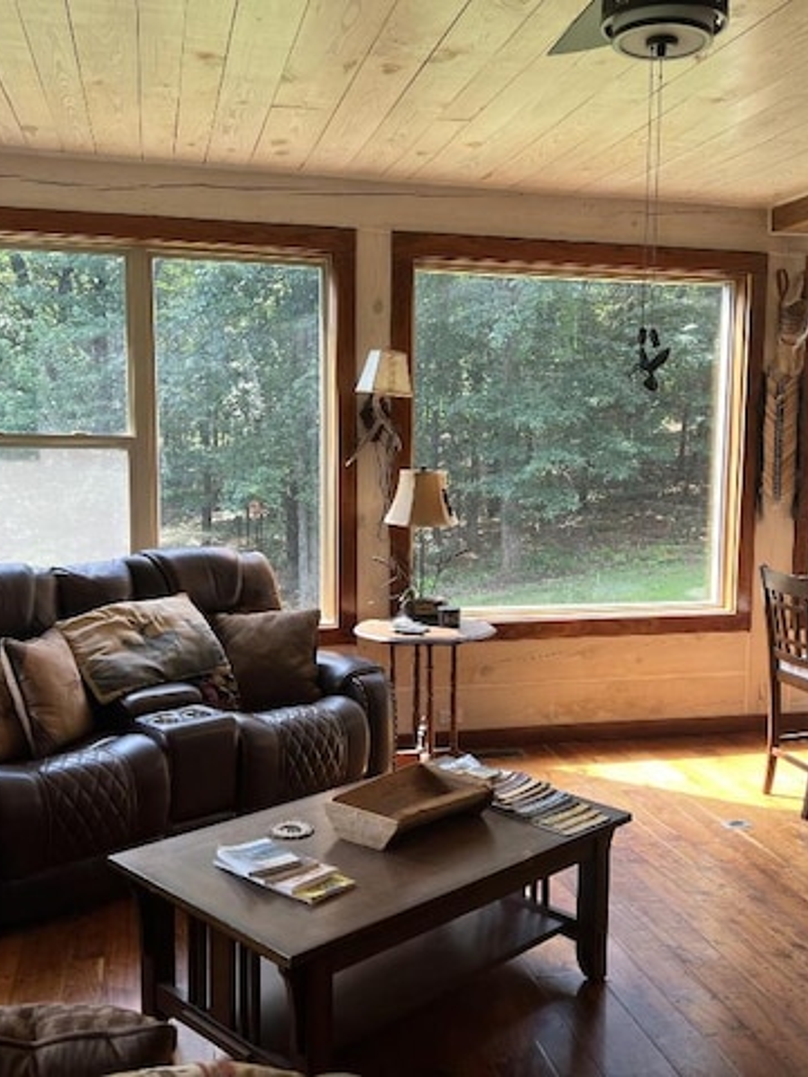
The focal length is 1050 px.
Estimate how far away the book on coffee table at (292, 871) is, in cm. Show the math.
Edge pixels: (220, 846), (336, 896)
Physical size ≈ 27.4 cm
Size in the image = √((336 − 220)² + (896 − 846)²) = 126 px
Distance from the camera = focal length × physical size ÷ size in the image = 1050 × 27.4 ÷ 126 = 228.3 cm
